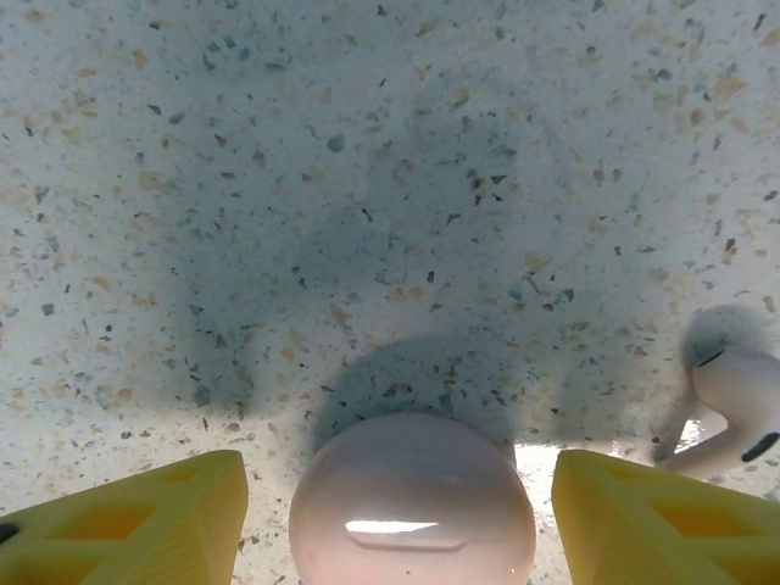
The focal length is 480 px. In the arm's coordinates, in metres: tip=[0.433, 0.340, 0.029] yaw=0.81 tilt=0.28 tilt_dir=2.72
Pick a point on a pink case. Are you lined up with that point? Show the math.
Pink case: at (412, 503)
Spot straight below the gripper: (398, 474)
Offset right in the picture: about 0.004 m
Offset up in the picture: about -0.001 m
Picture right, in the arm's axes = (cos(yaw), sin(yaw)) = (cos(0.81), sin(0.81)) = (0.689, 0.724)
Picture up, in the arm's axes = (-sin(yaw), cos(yaw)) = (-0.724, 0.689)
Move = offset right * picture right + offset up * picture up = 0.004 * (0.689, 0.724) + (-0.001) * (-0.724, 0.689) = (0.003, 0.002) m
Goal = tip + move = (0.433, 0.340) + (0.003, 0.002) = (0.436, 0.342) m
Length of the move = sqrt(0.003^2 + 0.002^2) = 0.004 m
Lined up (within 0.02 m)? 0.004 < 0.02, so yes
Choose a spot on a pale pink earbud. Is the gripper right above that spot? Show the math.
Pale pink earbud: at (735, 402)
Spot straight below the gripper: (398, 474)
Offset right in the picture: about 0.063 m
Offset up in the picture: about 0.015 m
Picture right, in the arm's axes = (cos(yaw), sin(yaw)) = (cos(0.81), sin(0.81)) = (0.689, 0.724)
Picture up, in the arm's axes = (-sin(yaw), cos(yaw)) = (-0.724, 0.689)
Move = offset right * picture right + offset up * picture up = 0.063 * (0.689, 0.724) + 0.015 * (-0.724, 0.689) = (0.033, 0.056) m
Goal = tip + move = (0.433, 0.340) + (0.033, 0.056) = (0.466, 0.396) m
Length of the move = sqrt(0.033^2 + 0.056^2) = 0.065 m
Lined up (within 0.02 m)? 0.065 >= 0.02, so no
